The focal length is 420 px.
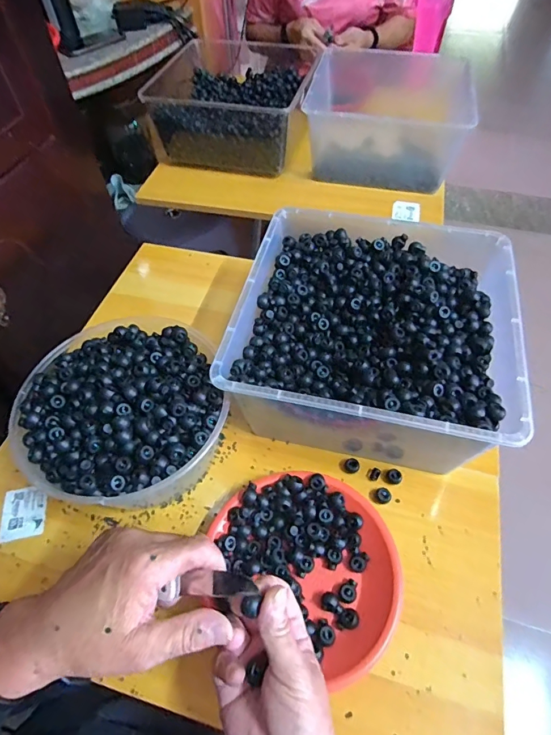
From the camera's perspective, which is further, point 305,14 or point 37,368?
point 305,14

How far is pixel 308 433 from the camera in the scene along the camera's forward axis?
52.3 cm

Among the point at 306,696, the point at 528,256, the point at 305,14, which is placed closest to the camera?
the point at 306,696

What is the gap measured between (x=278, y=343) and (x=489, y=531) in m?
0.308

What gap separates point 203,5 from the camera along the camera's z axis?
46.84 inches

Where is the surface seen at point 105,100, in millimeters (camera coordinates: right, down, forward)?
(-535, -837, 1321)

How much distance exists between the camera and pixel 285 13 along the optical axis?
106.6cm

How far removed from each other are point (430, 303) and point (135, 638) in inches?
17.09

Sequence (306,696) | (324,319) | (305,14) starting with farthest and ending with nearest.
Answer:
(305,14)
(324,319)
(306,696)

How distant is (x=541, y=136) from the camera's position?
194.9cm

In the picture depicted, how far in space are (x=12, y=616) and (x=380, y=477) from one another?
1.198 ft

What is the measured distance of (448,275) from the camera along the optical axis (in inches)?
20.85

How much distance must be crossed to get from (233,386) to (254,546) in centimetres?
17.5

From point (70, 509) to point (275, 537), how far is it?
9.43 inches

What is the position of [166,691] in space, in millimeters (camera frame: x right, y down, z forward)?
(-100, 296, 385)

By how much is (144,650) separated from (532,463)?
3.626 ft

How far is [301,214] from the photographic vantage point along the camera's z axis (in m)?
0.562

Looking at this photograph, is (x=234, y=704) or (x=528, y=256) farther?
(x=528, y=256)

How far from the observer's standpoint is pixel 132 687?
0.387 meters

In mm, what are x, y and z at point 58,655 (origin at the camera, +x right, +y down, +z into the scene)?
(-137, 181, 265)

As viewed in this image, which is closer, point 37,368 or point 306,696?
point 306,696

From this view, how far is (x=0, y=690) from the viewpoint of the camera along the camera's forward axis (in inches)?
10.35

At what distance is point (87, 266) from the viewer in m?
0.812
